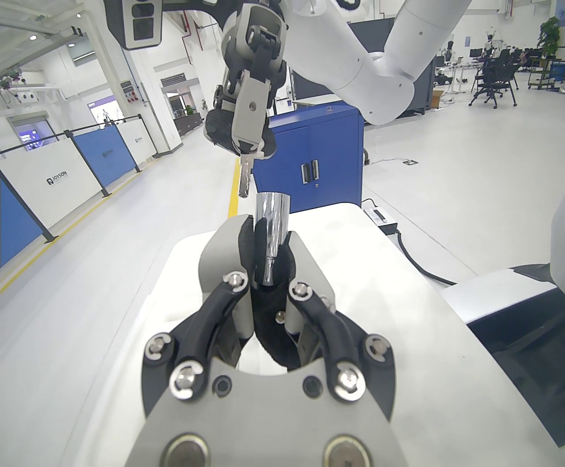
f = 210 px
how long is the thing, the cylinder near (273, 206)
around 5.0 centimetres
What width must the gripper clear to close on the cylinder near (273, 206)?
around 1.6 centimetres
